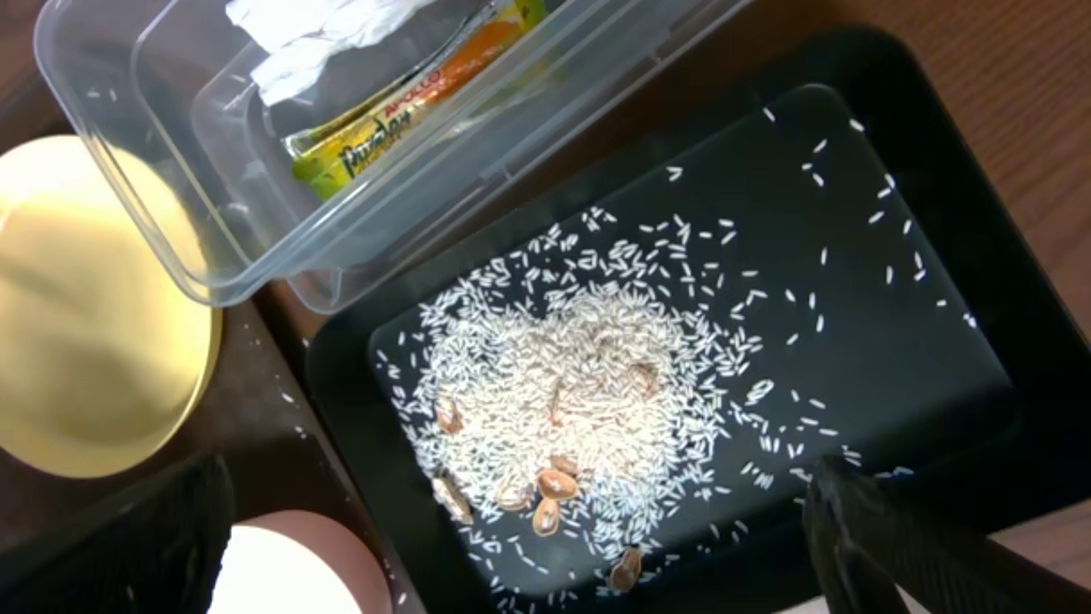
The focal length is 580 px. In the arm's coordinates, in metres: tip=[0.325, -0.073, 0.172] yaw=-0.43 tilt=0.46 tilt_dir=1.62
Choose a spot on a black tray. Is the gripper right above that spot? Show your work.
Black tray: pixel (989, 440)
Where the gripper would land: (599, 359)
Offset right in the image ≈ 0.157 m
Offset up in the image ≈ -0.028 m
Image right, in the arm's axes = (cos(yaw), sin(yaw)) = (cos(-0.43), sin(-0.43)) = (0.909, -0.417)
Image up, in the arm's axes = (-sin(yaw), cos(yaw)) = (0.417, 0.909)
Move = offset right * image right + offset up * image up = 0.157 * (0.909, -0.417) + (-0.028) * (0.417, 0.909) = (0.131, -0.091) m
Target = tip + move = (0.325, -0.073) + (0.131, -0.091) = (0.456, -0.164) m
Distance to move = sqrt(0.131^2 + (-0.091)^2) = 0.160 m
Lined up (within 0.02 m)? 0.160 >= 0.02, so no
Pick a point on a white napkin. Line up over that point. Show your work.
White napkin: pixel (311, 15)
Where the gripper would land: (599, 359)
Offset right in the image ≈ -0.126 m
Offset up in the image ≈ 0.155 m
Image right, in the arm's axes = (cos(yaw), sin(yaw)) = (cos(-0.43), sin(-0.43)) = (0.909, -0.417)
Image up, in the arm's axes = (-sin(yaw), cos(yaw)) = (0.417, 0.909)
Move = offset right * image right + offset up * image up = -0.126 * (0.909, -0.417) + 0.155 * (0.417, 0.909) = (-0.050, 0.193) m
Target = tip + move = (0.325, -0.073) + (-0.050, 0.193) = (0.275, 0.120) m
Distance to move = sqrt((-0.050)^2 + 0.193^2) = 0.199 m
Already lined up (within 0.02 m)? 0.199 >= 0.02, so no
